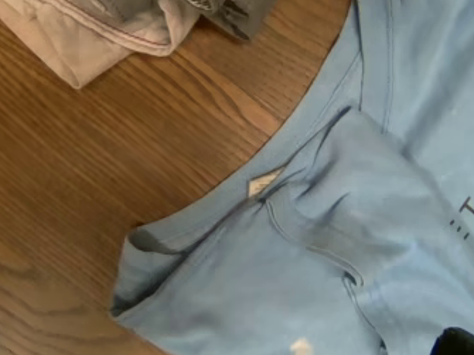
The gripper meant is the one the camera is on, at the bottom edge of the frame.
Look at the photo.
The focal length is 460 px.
> in my own camera frame should I move up or down so I'm pointing straight at the beige garment located at x=40, y=3
Answer in a sentence.
To point right at the beige garment located at x=40, y=3, the image-frame shift for the gripper is up.
> What direction, left or right, puts the gripper in line with the blue T-shirt located at x=446, y=202? Answer in a sentence.
With the gripper as reference, the blue T-shirt located at x=446, y=202 sits to the right.
> How far does the hand have to reach forward to get level with the beige garment located at x=40, y=3? Answer in a sentence.
The along-axis distance from the fingertips to the beige garment located at x=40, y=3 works out to 19.8 cm.
